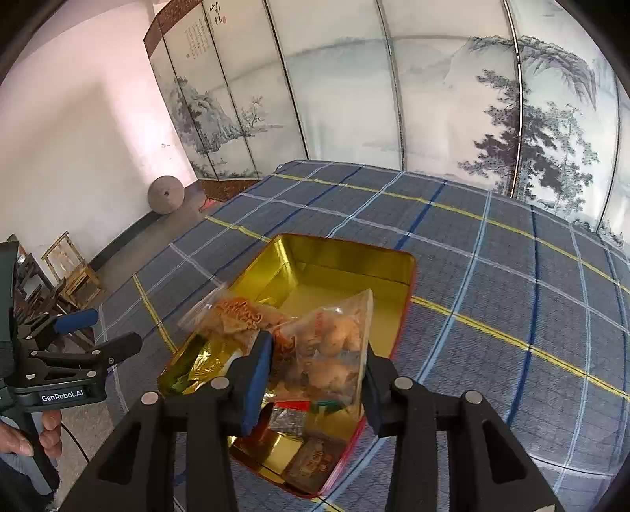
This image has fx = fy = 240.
<question>What is the distance between the camera and the spot at pixel (514, 278)? Answer in inches. Roughly is fine.</question>
<answer>Estimated at 9 in.</answer>
<question>What's the length of the vector from the spot at pixel (514, 278) to the spot at pixel (295, 343)? Answer in inches. Roughly is fine.</question>
<answer>~12 in</answer>
<question>What's the camera depth reading for the spot at pixel (358, 87)? Answer in inches. Roughly is fine.</question>
<answer>Somewhere near 30 in.</answer>
<question>Depth of the spot at pixel (257, 164) from the viewer? Answer in inches. Roughly is fine.</question>
<answer>About 57 in.</answer>
